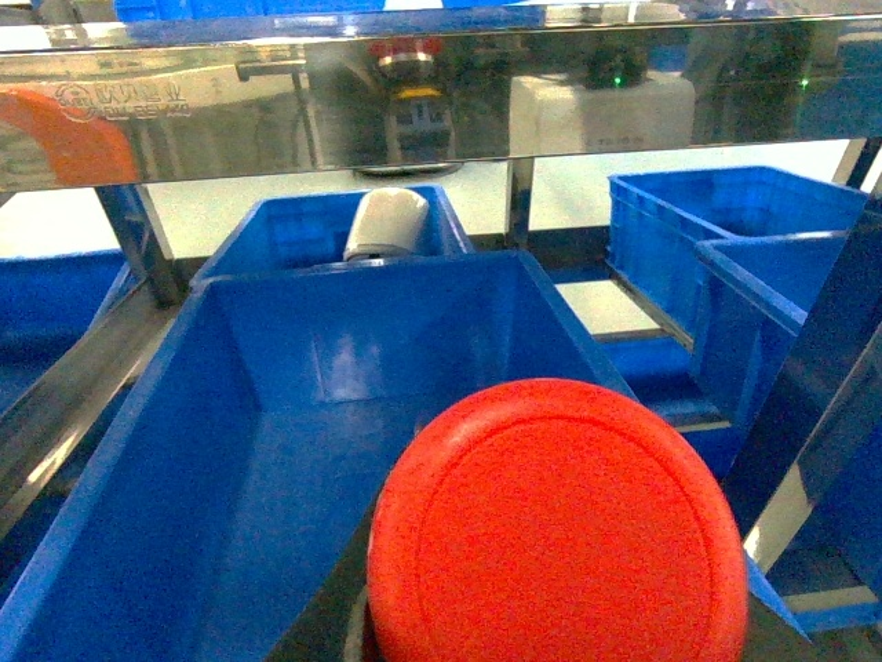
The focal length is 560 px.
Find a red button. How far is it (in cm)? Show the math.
Pixel: (553, 524)
Edge pixels: (374, 520), (732, 520)
Apparent size = 732 - 374 = 358 px
Physical size ≈ 4.1 cm
Depth = focal length × physical size / apparent size = 560 × 4.1 / 358 = 6.4 cm
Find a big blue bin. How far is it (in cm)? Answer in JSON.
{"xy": [290, 233], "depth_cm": 101.5}
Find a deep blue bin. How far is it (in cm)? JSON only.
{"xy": [234, 475], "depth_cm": 55.8}
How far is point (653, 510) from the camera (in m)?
0.06
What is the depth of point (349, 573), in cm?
7.0
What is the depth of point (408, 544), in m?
0.06
